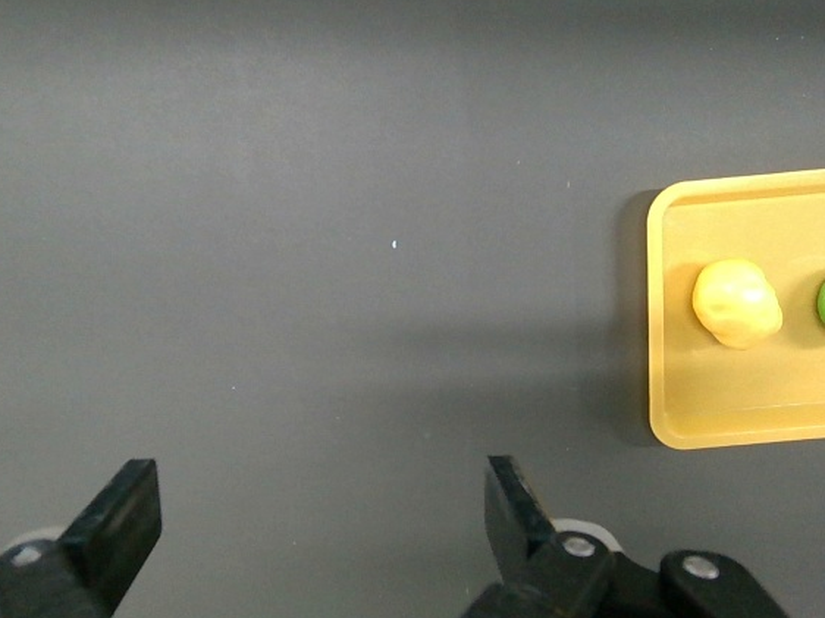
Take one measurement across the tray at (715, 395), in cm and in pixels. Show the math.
Real size ≈ 26.3 cm
Opposite edges: (736, 178), (736, 444)
Size in the image = 444 - 178 = 266 px
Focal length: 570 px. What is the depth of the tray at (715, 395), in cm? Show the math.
Distance from the camera = focal length * real size / size in the image = 570 * 26.3 / 266 = 56.4 cm
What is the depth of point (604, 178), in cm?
55.1
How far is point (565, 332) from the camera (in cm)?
57.4
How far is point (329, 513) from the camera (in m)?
0.60
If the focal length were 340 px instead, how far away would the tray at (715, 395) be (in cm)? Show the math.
Distance from the camera = focal length * real size / size in the image = 340 * 26.3 / 266 = 33.6 cm
